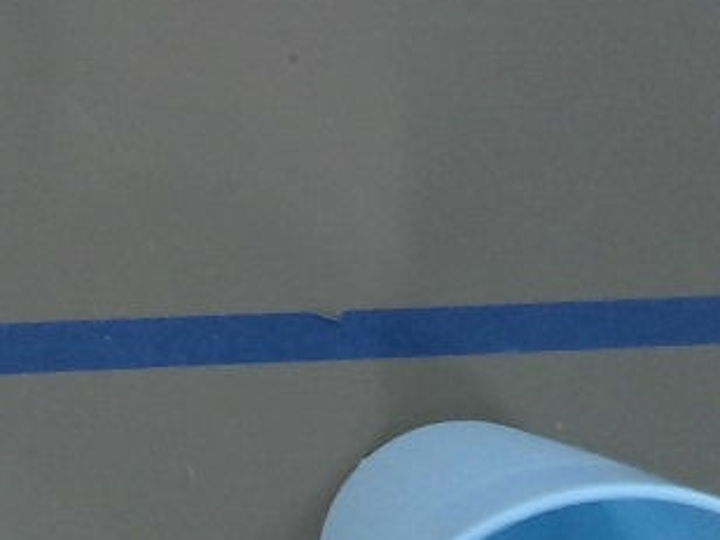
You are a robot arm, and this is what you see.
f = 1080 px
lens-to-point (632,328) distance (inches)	9.1
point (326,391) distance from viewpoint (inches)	8.7
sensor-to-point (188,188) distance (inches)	8.4
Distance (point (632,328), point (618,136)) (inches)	1.6
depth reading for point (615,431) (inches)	9.1
